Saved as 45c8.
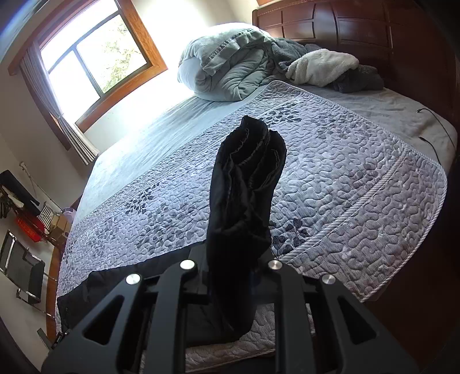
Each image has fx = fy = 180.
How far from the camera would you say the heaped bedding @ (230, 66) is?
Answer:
About 0.831 m.
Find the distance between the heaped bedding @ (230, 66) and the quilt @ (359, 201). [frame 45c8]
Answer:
About 0.938 m.
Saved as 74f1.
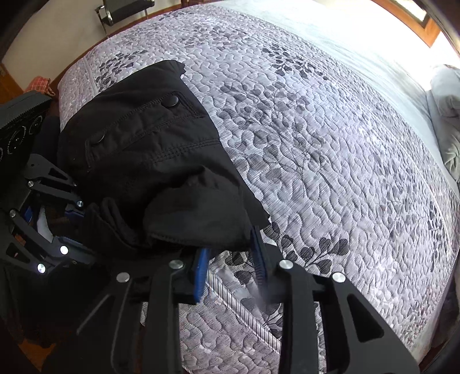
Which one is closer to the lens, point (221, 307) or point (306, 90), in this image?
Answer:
Point (221, 307).
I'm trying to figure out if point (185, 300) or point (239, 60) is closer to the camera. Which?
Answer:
Point (185, 300).
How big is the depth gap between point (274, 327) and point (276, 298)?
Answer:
About 0.108 m.
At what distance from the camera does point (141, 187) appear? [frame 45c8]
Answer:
About 0.693 m.
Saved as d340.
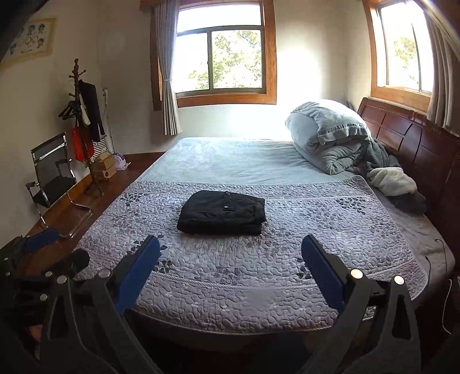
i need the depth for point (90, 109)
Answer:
About 1.433 m.
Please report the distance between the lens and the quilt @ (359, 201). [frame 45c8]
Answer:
About 0.293 m.
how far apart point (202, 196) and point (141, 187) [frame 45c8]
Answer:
About 0.377 m.
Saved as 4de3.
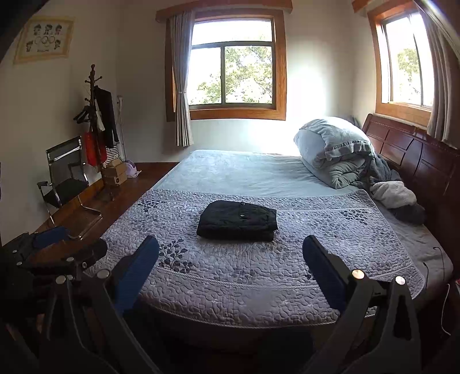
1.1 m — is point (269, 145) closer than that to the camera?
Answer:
No.
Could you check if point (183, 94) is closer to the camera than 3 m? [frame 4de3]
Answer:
Yes.
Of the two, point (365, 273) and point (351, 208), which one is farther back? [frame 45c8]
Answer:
Point (351, 208).
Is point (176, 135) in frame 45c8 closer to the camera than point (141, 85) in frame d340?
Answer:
Yes.
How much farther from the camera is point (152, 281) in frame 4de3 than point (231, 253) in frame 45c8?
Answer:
0.434 m.
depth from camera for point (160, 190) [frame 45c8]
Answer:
About 0.603 m.
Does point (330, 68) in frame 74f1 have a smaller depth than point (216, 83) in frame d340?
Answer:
Yes.
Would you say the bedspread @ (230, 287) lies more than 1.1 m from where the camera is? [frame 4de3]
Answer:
No.
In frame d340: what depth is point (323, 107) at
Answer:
About 1.095 m.
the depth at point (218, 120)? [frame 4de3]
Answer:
About 2.346 m.
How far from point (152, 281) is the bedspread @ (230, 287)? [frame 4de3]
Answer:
About 0.273 m.
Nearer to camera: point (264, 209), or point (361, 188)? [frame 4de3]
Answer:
Point (264, 209).
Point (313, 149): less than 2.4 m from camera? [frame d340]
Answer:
Yes.
